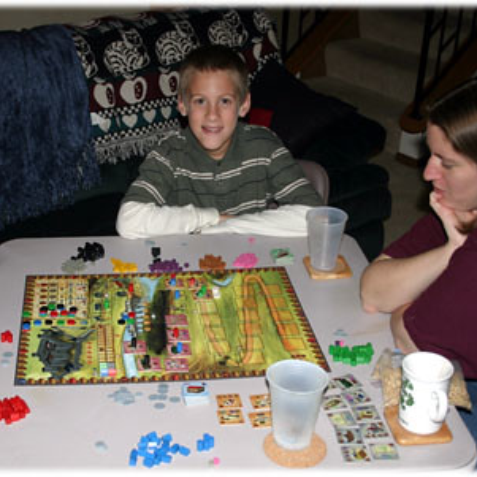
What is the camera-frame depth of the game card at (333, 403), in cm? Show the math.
Edges: (322, 407), (346, 404)
True size across the view ≈ 4.8 cm
Size in pixels = √((346 − 322)² + (407 − 404)²) = 24 px
Focal length ≈ 730 px
Depth = focal length × true size ÷ size in pixels = 730 × 4.8 ÷ 24 = 146.0 cm
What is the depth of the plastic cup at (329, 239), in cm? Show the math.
Edges: (330, 206), (315, 270)
True size across the view ≈ 17.1 cm
Size in pixels = √((330 − 315)² + (270 − 206)²) = 66 px
Depth = focal length × true size ÷ size in pixels = 730 × 17.1 ÷ 66 = 189.1 cm
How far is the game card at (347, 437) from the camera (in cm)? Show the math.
Edges: (336, 436), (361, 436)
True size across the view ≈ 4.7 cm
Size in pixels = 361 − 336 = 25 px
Depth = focal length × true size ÷ size in pixels = 730 × 4.7 ÷ 25 = 137.2 cm
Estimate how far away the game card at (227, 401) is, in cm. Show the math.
Edges: (216, 402), (241, 400)
True size across the view ≈ 4.9 cm
Size in pixels = √((241 − 216)² + (402 − 400)²) = 25 px
Depth = focal length × true size ÷ size in pixels = 730 × 4.9 ÷ 25 = 143.1 cm
